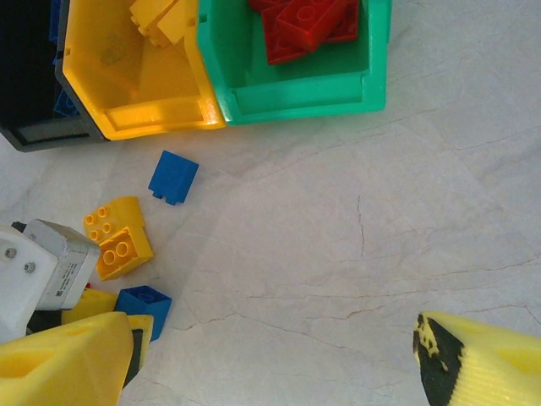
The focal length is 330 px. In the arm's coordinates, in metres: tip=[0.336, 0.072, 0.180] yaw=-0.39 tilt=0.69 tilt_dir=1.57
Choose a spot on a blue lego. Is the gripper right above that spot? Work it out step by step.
Blue lego: at (175, 171)
Going straight down, the gripper lands at: (338, 286)
Gap right in the image ≈ -0.136 m
Gap up in the image ≈ 0.099 m
Image right, in the arm's axes = (cos(yaw), sin(yaw)) = (cos(-0.39), sin(-0.39)) = (0.925, -0.380)
Image up, in the arm's axes = (-sin(yaw), cos(yaw)) = (0.380, 0.925)
Move = gap right × image right + gap up × image up = -0.136 × (0.925, -0.380) + 0.099 × (0.380, 0.925) = (-0.088, 0.143) m
Goal = tip + move = (0.336, 0.072) + (-0.088, 0.143) = (0.248, 0.215) m
Length of the move = √((-0.088)² + 0.143²) = 0.168 m
Lined up (within 0.02 m)? 0.168 ≥ 0.02, so no
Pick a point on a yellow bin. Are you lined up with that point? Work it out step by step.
Yellow bin: at (133, 68)
Going straight down, the gripper lands at: (338, 286)
Gap right in the image ≈ -0.185 m
Gap up in the image ≈ 0.207 m
Image right, in the arm's axes = (cos(yaw), sin(yaw)) = (cos(-0.39), sin(-0.39)) = (0.925, -0.380)
Image up, in the arm's axes = (-sin(yaw), cos(yaw)) = (0.380, 0.925)
Move = gap right × image right + gap up × image up = -0.185 × (0.925, -0.380) + 0.207 × (0.380, 0.925) = (-0.092, 0.262) m
Goal = tip + move = (0.336, 0.072) + (-0.092, 0.262) = (0.244, 0.334) m
Length of the move = √((-0.092)² + 0.262²) = 0.278 m
Lined up (within 0.02 m)? 0.278 ≥ 0.02, so no
